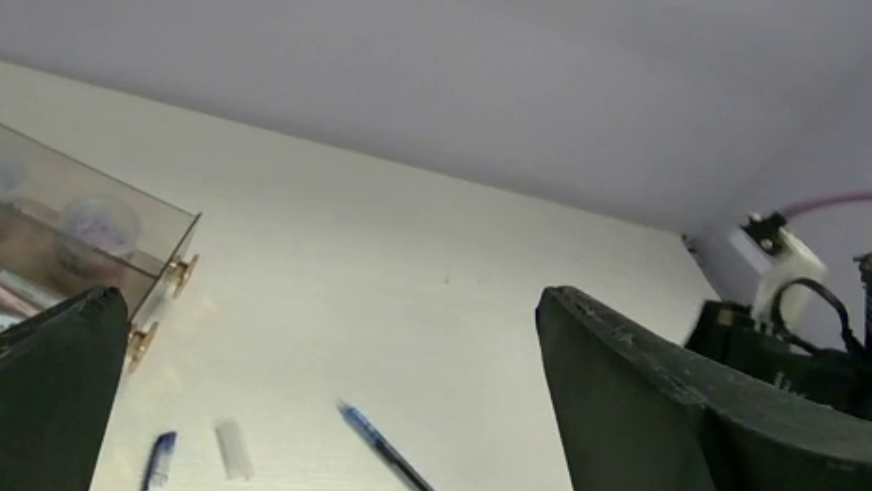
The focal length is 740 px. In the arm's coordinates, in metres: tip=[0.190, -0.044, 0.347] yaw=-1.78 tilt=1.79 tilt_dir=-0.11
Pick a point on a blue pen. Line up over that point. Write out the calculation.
Blue pen: at (356, 416)
Going straight down, the gripper lands: below the image
Offset right in the image ≈ 0.148 m
Offset up in the image ≈ 0.255 m
Image right, in the arm's axes = (cos(yaw), sin(yaw)) = (cos(-1.78), sin(-1.78)) = (-0.208, -0.978)
Image up, in the arm's axes = (-sin(yaw), cos(yaw)) = (0.978, -0.208)
Move = offset right × image right + offset up × image up = 0.148 × (-0.208, -0.978) + 0.255 × (0.978, -0.208) = (0.219, -0.198) m
New position = tip + move = (0.190, -0.044) + (0.219, -0.198) = (0.409, -0.242) m
Distance to move = √(0.219² + (-0.198)²) = 0.295 m
Already lined up (within 0.02 m)? 0.295 ≥ 0.02, so no
